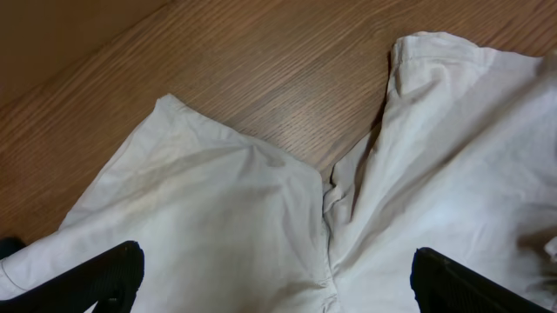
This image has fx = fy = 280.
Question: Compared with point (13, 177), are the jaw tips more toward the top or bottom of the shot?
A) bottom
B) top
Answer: A)

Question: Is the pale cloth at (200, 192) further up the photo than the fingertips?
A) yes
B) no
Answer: A)

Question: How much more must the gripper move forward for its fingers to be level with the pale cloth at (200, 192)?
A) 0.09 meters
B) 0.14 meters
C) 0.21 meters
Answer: C)

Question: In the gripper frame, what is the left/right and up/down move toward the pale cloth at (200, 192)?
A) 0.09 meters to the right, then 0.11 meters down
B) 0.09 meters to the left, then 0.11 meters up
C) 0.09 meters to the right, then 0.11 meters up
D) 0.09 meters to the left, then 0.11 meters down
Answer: D)

